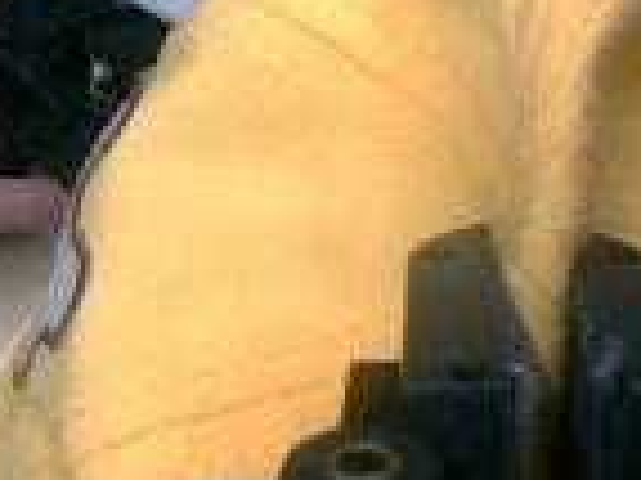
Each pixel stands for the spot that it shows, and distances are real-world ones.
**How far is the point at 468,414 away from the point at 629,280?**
2.7 cm

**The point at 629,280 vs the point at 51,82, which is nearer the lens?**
the point at 629,280

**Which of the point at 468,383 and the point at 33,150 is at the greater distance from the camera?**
the point at 33,150

